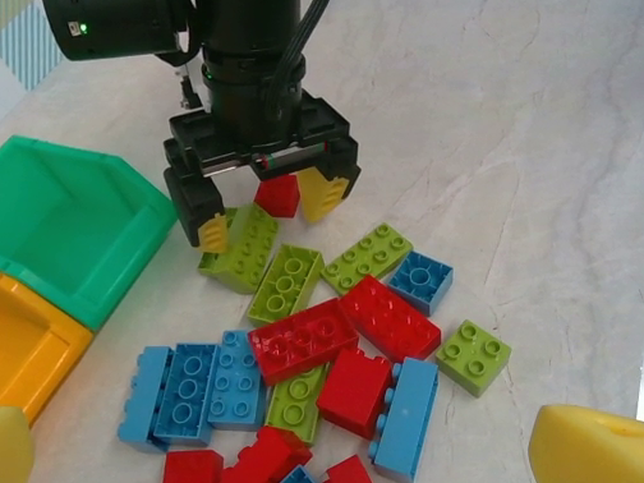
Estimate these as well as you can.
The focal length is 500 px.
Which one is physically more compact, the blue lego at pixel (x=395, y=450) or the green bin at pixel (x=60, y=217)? blue lego
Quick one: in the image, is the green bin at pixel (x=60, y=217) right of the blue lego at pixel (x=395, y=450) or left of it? left
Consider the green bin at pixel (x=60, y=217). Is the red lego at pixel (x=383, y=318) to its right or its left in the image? right
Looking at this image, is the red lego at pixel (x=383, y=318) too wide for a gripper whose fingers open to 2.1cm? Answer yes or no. yes
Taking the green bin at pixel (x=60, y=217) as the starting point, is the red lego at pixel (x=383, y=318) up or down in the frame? down
